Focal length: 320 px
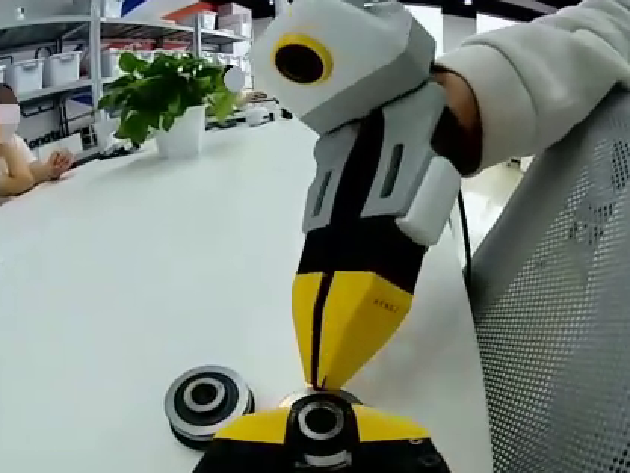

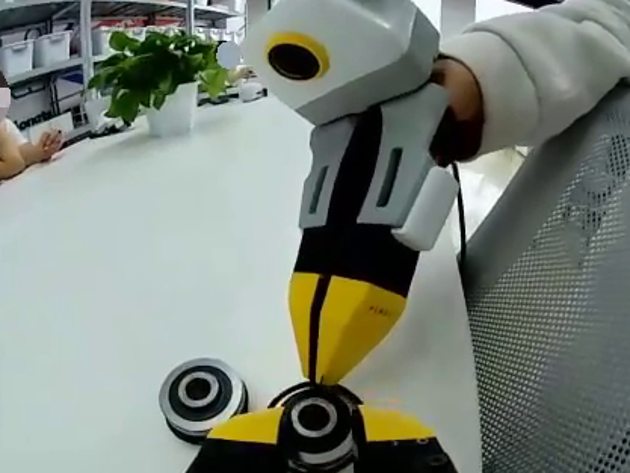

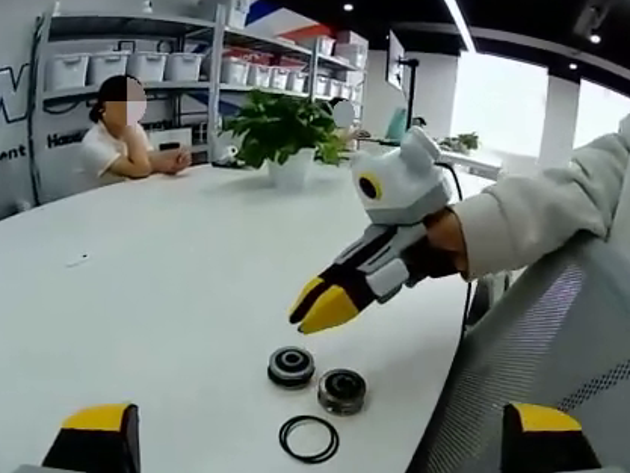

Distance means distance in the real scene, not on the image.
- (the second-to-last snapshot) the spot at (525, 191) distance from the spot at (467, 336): 12.4 cm
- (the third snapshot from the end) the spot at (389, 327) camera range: 12.4 cm
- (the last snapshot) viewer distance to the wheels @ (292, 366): 27.3 cm
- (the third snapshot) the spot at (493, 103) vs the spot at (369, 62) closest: the spot at (493, 103)
